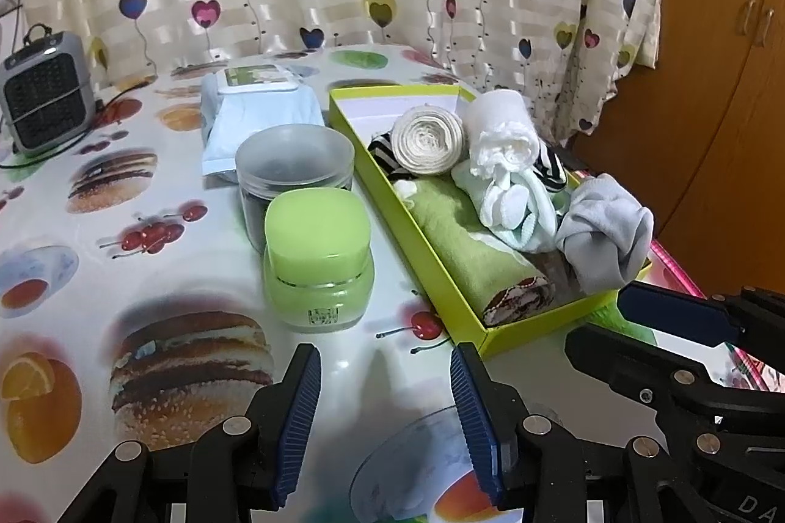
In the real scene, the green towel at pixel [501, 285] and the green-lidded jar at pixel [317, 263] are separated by 4 inches, point to point.
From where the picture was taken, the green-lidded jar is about 6 inches away.
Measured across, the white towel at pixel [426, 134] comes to 2 inches.
